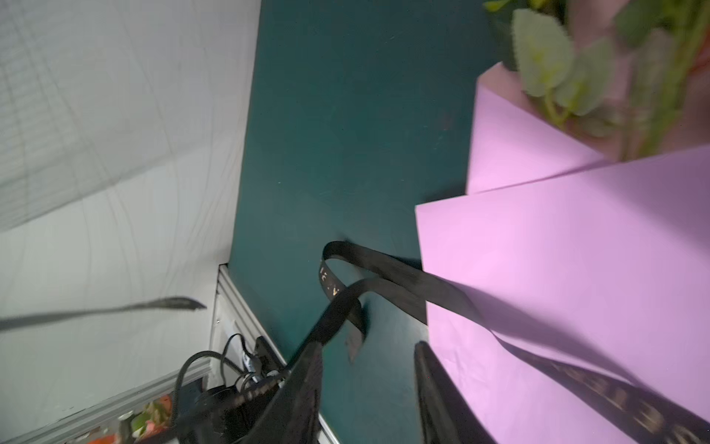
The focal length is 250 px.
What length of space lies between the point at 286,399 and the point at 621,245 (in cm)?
18.4

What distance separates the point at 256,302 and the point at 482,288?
1.463 ft

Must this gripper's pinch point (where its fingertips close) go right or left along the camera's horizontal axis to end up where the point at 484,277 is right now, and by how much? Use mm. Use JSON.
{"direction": "right", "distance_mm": 97}

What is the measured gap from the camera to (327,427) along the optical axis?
1.201 ft

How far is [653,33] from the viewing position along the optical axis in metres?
0.14

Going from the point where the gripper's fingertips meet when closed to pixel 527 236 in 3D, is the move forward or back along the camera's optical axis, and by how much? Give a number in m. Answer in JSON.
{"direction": "forward", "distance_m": 0.081}

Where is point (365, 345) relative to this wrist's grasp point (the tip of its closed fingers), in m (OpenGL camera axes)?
(0.002, -0.102, -0.219)

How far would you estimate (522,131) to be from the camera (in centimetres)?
17.5

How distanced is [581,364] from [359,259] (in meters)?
0.21

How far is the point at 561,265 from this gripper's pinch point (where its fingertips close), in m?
0.15

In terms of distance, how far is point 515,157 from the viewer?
0.590 ft

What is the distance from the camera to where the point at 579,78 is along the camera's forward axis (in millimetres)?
156

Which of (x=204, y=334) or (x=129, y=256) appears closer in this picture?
(x=129, y=256)

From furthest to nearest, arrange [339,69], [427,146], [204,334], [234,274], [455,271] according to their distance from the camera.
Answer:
[204,334] > [234,274] > [339,69] > [427,146] > [455,271]

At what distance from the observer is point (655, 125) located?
14.5 cm

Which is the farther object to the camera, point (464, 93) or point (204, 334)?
point (204, 334)

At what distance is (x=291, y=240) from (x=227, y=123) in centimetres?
27.9

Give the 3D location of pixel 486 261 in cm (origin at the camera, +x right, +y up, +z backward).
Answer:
(9.7, -3.5, -20.0)

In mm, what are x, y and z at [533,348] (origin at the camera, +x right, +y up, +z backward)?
(120, -89, -177)

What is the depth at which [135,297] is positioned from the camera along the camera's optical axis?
510 mm

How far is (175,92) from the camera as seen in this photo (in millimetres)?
426

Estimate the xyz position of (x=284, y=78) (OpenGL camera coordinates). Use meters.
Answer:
(-0.133, 0.211, -0.410)

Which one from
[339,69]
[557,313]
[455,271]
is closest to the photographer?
[557,313]

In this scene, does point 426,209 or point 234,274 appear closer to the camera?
point 426,209

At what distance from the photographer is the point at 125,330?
52.2 cm

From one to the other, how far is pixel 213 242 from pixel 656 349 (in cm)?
67.9

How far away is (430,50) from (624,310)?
0.24m
